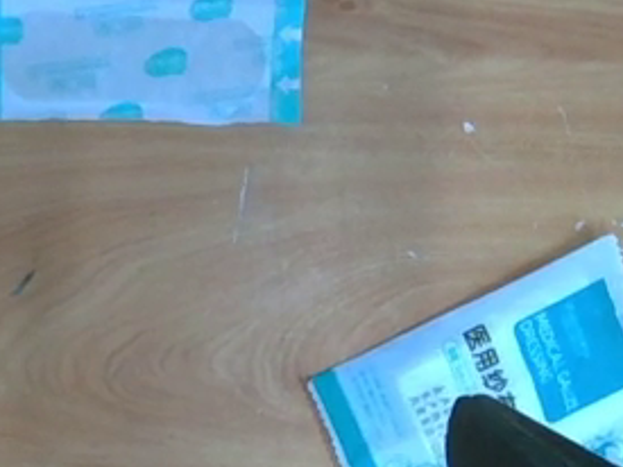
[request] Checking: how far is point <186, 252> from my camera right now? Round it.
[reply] 0.27 metres.
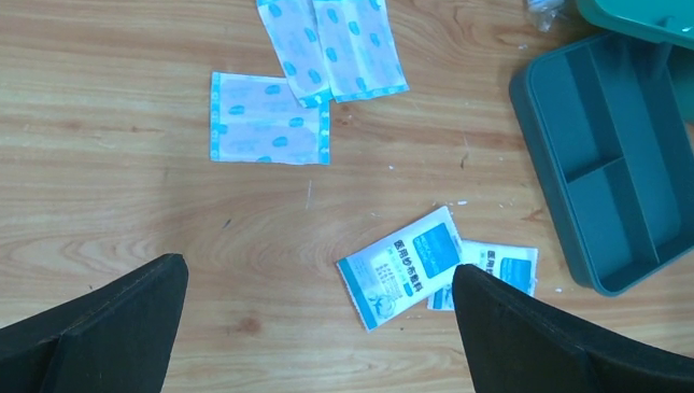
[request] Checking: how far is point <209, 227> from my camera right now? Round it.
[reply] 0.32 metres.
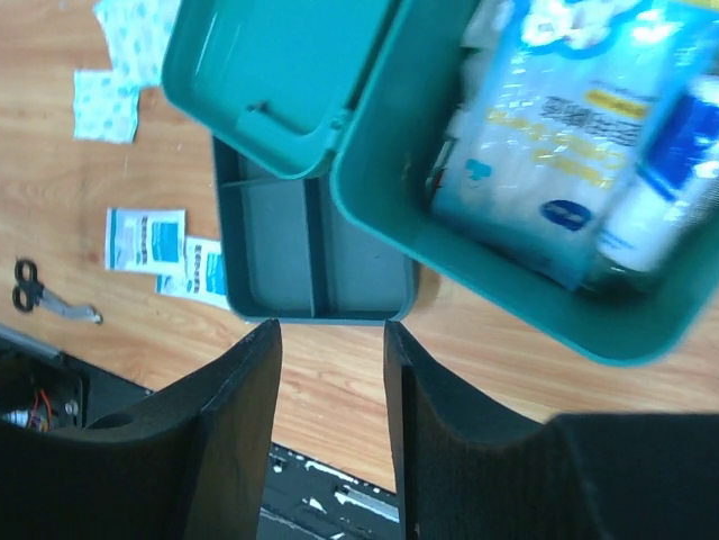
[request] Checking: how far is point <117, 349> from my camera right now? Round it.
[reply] 0.49 metres.
